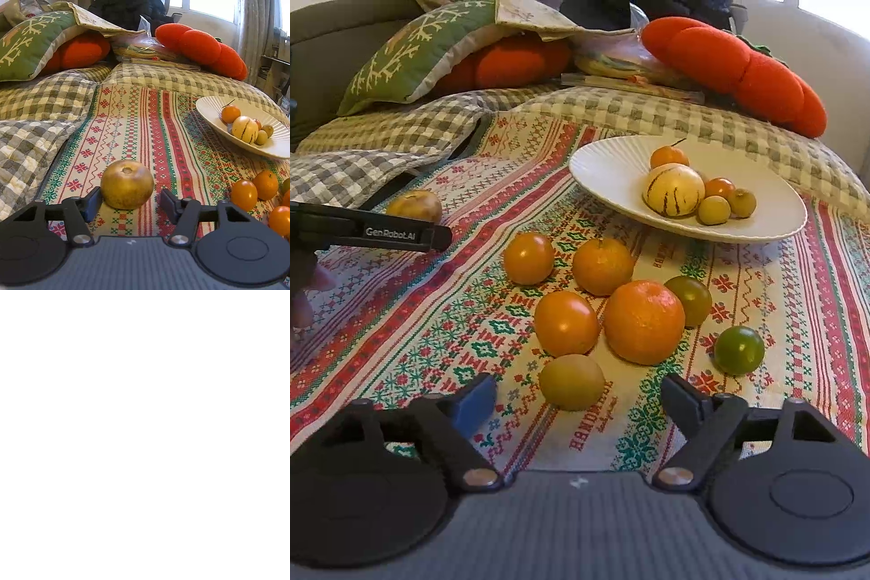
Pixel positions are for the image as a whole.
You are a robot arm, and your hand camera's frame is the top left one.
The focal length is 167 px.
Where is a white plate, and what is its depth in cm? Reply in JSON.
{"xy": [210, 111], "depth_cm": 27.6}
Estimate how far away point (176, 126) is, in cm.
28.6
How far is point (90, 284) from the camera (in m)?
0.037
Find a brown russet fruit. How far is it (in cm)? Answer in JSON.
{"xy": [127, 184], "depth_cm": 13.7}
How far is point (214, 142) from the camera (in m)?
0.243
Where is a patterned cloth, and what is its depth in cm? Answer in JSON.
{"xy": [136, 124], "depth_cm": 28.6}
